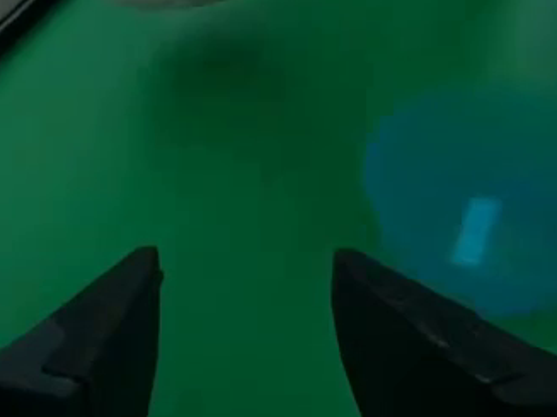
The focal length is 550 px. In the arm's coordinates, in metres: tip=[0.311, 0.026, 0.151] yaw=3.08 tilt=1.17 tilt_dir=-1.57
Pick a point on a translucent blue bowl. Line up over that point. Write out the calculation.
Translucent blue bowl: at (510, 210)
Spot straight below the gripper: below the picture
Offset right in the picture ≈ 0.129 m
Offset up in the picture ≈ 0.132 m
Picture right, in the arm's axes = (cos(yaw), sin(yaw)) = (cos(3.08), sin(3.08)) = (-0.998, 0.062)
Picture up, in the arm's axes = (-sin(yaw), cos(yaw)) = (-0.062, -0.998)
Move = offset right × picture right + offset up × picture up = 0.129 × (-0.998, 0.062) + 0.132 × (-0.062, -0.998) = (-0.137, -0.124) m
New position = tip + move = (0.311, 0.026) + (-0.137, -0.124) = (0.174, -0.098) m
Distance to move = √((-0.137)² + (-0.124)²) = 0.185 m
Lined up before moving (within 0.02 m)? 0.185 ≥ 0.02, so no
